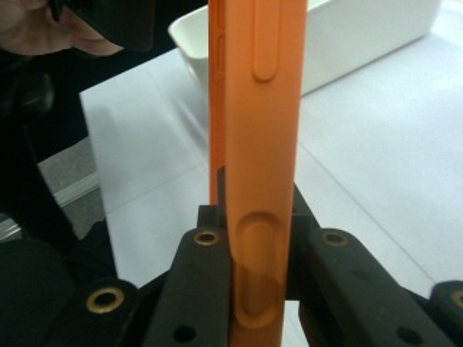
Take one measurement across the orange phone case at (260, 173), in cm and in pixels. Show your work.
Actual span: about 1.3 cm
Endpoints: (226, 173), (292, 173)
Span in pixels = 292 - 226 = 66 px
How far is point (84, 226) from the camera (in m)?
1.229
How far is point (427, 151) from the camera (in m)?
0.260
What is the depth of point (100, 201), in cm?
128.2
